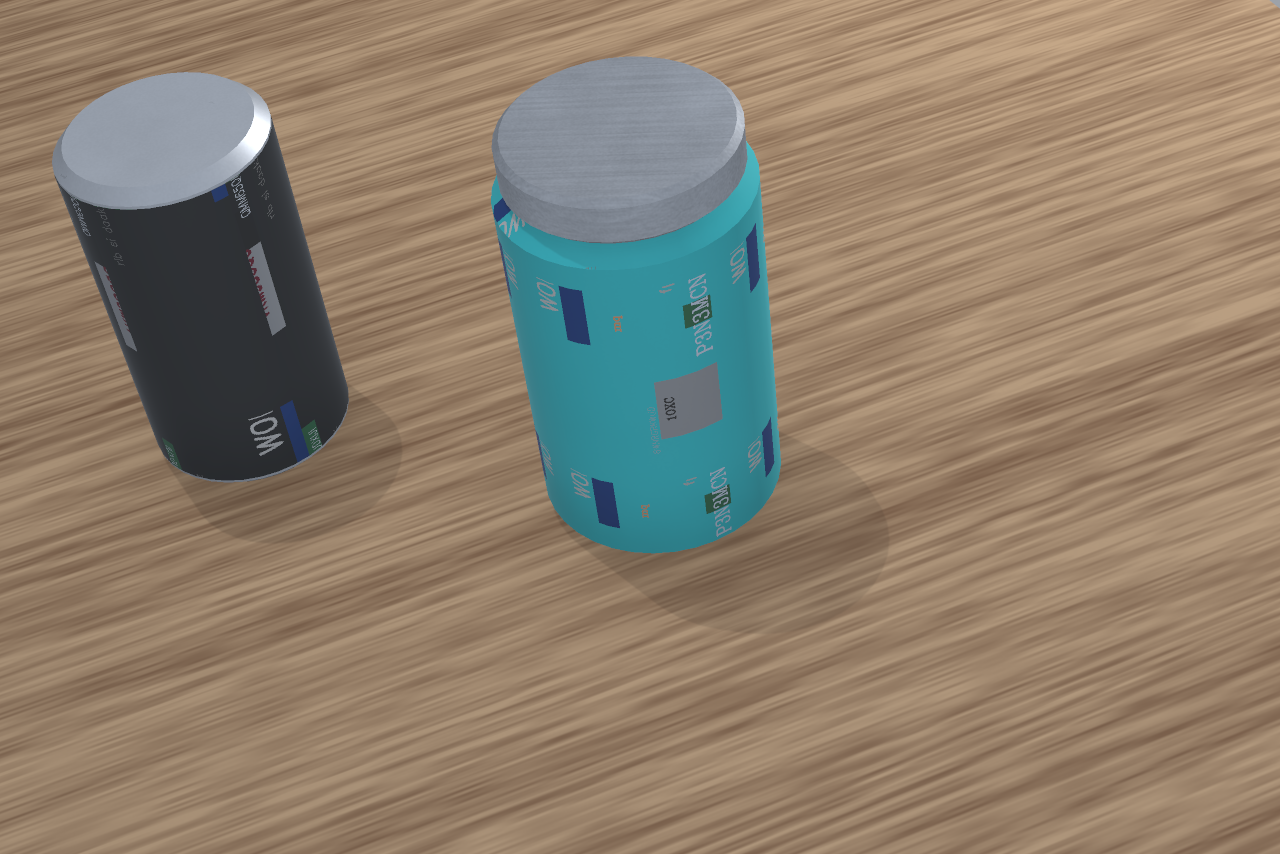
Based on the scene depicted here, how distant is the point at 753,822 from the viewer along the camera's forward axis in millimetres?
529

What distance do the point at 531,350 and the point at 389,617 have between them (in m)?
0.099

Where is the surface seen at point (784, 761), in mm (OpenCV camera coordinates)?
(40, 93, 543)

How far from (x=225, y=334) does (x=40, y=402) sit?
0.401ft

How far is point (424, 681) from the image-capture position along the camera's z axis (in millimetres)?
576

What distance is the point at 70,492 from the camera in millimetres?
650

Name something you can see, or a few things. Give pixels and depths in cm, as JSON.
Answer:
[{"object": "jar", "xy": [640, 300], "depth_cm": 52.5}]

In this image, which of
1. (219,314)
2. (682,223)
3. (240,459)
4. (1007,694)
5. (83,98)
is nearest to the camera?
(682,223)

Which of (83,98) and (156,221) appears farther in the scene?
(83,98)

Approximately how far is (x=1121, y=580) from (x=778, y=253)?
18.9 cm

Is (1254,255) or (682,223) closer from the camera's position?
(682,223)

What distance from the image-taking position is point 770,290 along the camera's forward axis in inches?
27.07

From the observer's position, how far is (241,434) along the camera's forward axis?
625mm

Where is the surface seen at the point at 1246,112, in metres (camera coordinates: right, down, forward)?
(0.228, -0.118, 0.733)

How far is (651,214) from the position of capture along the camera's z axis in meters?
0.510

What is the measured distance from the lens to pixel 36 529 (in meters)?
0.639

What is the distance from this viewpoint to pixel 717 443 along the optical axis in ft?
1.872

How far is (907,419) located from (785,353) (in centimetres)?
5.2
